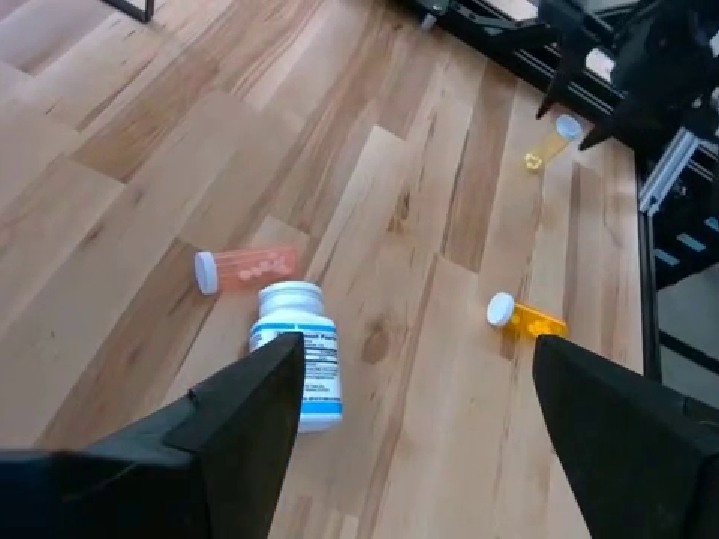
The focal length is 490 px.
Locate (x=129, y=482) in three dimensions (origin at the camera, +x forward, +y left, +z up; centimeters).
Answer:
(4.4, 2.0, -1.9)

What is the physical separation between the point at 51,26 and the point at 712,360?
2196 millimetres

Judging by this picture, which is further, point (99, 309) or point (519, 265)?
point (519, 265)

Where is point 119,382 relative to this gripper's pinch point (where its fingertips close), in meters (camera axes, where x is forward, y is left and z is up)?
(0.162, 0.147, -0.042)

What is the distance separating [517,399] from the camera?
0.362 m

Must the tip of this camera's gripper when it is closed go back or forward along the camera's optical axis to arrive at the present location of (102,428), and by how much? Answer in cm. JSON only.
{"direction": "forward", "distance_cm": 14.9}

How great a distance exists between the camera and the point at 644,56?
382mm

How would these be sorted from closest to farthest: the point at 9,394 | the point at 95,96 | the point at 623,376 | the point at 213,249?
1. the point at 623,376
2. the point at 9,394
3. the point at 213,249
4. the point at 95,96

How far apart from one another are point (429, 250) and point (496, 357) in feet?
0.329

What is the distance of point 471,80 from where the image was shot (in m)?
0.535

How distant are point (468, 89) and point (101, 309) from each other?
421mm

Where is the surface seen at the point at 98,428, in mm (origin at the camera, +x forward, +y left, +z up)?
(257, 135, -83)

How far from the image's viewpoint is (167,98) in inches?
14.65

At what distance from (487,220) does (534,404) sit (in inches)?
6.60

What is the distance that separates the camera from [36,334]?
26.8cm

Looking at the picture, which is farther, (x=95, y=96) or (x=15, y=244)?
(x=95, y=96)

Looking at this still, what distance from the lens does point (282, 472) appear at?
3.56 inches

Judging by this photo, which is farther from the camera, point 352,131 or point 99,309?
point 352,131

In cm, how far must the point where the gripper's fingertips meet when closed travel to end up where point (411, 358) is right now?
24.1

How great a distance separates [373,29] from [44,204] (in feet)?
1.186

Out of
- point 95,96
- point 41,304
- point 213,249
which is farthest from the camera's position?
point 95,96

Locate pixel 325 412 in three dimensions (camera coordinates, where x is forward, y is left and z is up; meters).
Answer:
(0.266, 0.018, -0.078)

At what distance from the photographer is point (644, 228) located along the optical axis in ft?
1.748

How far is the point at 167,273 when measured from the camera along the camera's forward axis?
1.016ft

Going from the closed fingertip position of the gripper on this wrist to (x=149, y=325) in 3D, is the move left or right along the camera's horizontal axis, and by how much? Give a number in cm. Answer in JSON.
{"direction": "left", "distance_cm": 13.9}

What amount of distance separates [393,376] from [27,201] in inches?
9.91

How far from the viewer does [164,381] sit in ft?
0.917
